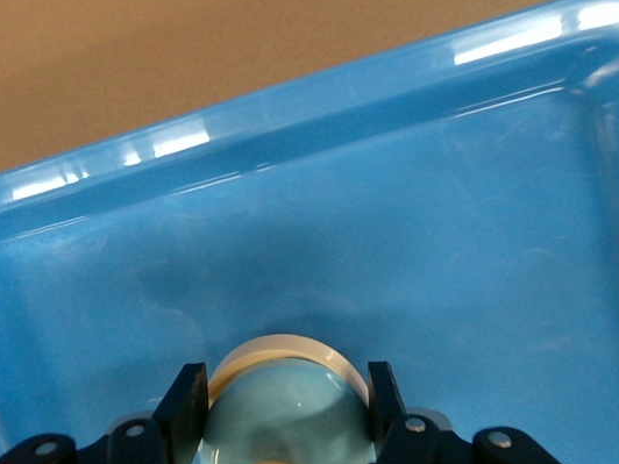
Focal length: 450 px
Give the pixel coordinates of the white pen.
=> There isn't a white pen in this view.
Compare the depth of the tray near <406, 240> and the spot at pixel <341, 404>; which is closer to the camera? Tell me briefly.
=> That would be the spot at pixel <341, 404>.
